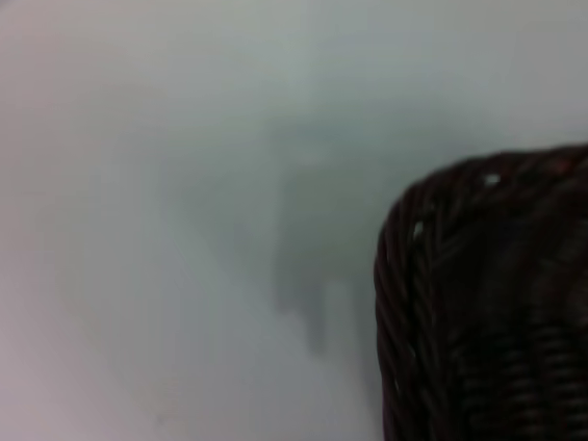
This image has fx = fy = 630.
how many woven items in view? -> just one
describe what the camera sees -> A blurry close-up of a dark brown woven basket with a braided rim at the lower right, against a plain pale grey-white surface with soft shadows.
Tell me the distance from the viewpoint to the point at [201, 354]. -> Around 10.8 inches
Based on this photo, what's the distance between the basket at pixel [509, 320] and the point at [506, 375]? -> Around 0.9 inches
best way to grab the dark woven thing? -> Pinch it gently over the braided rim, and don't squeeze hard enough to bend the weave.
